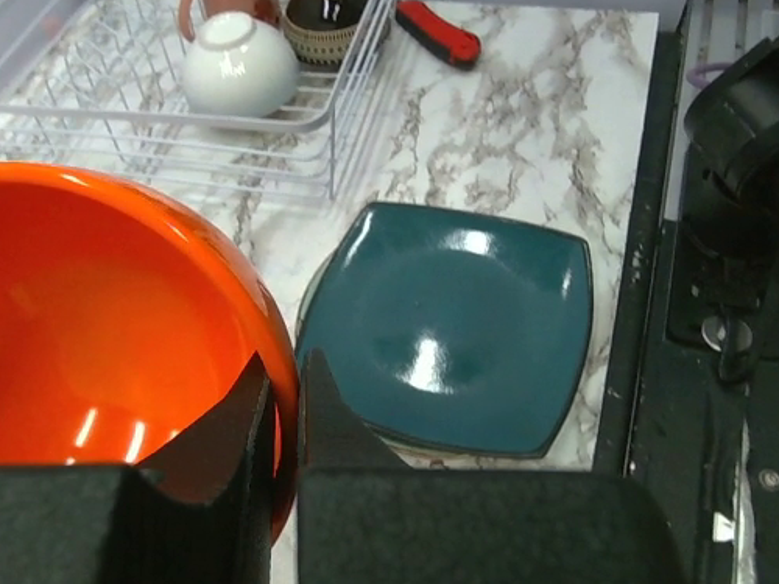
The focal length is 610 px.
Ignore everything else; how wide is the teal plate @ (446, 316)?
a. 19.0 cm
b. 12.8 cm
a
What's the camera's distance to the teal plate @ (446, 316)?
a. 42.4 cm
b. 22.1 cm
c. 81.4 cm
a
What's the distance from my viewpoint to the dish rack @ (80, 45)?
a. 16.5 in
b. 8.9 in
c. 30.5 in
c
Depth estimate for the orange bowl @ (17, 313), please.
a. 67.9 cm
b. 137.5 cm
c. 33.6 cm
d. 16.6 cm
d
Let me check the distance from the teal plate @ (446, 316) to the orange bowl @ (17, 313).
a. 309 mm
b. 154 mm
a
